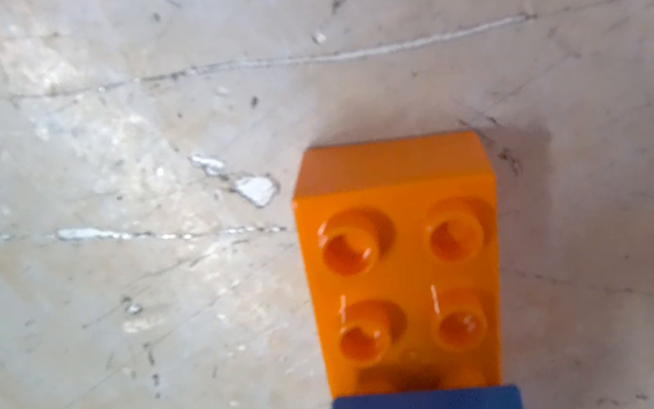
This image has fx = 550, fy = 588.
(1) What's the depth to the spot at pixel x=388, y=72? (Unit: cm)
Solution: About 9.7 centimeters from the camera.
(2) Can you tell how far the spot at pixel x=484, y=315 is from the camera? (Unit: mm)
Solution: 90 millimeters or so.
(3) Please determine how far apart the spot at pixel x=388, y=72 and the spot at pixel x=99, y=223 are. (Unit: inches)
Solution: Roughly 2.4 inches in a straight line.
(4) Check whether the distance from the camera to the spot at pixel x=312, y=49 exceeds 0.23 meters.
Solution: no
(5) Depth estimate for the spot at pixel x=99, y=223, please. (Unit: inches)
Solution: Somewhere near 4.5 inches.
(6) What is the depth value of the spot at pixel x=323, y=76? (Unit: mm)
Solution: Approximately 98 millimeters.
